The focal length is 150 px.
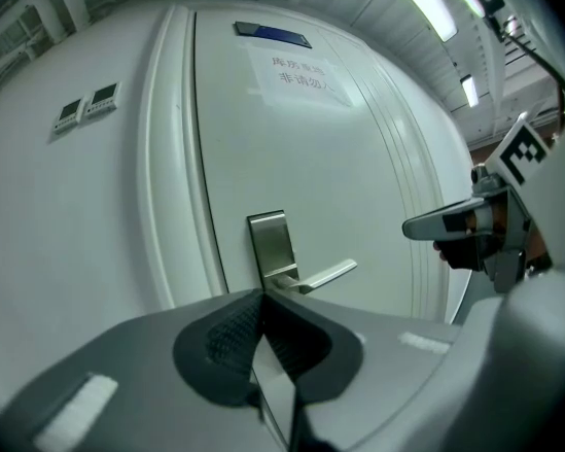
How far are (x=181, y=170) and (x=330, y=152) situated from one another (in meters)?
0.323

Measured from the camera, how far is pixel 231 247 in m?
0.255

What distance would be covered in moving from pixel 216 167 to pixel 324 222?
24.0 cm

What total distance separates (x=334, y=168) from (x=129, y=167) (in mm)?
423

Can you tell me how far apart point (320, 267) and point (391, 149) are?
1.548 ft

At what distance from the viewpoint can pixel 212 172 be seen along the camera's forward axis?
0.808 feet

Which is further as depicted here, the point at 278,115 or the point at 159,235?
the point at 278,115

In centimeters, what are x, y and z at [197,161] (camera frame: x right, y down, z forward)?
(-15.0, -11.6, 23.7)

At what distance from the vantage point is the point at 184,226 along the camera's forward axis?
21.6 cm

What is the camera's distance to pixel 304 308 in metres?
0.083

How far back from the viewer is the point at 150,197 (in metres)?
0.193

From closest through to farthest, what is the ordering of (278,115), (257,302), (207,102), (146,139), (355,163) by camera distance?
1. (257,302)
2. (146,139)
3. (207,102)
4. (278,115)
5. (355,163)

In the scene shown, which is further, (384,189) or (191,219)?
(384,189)

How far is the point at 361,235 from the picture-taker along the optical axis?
365mm

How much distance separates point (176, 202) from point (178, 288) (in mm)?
140

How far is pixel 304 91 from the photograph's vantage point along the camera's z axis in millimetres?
331

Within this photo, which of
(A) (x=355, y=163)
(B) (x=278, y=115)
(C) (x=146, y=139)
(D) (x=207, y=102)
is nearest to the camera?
(C) (x=146, y=139)

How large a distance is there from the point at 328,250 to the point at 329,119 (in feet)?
1.082

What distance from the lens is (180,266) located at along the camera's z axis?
20.9 centimetres

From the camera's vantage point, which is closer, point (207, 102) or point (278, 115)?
point (207, 102)

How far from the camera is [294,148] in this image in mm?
309

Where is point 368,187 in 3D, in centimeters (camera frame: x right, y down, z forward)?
(23.1, -9.8, 38.5)

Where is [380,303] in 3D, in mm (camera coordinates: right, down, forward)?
(276, 216, 386)
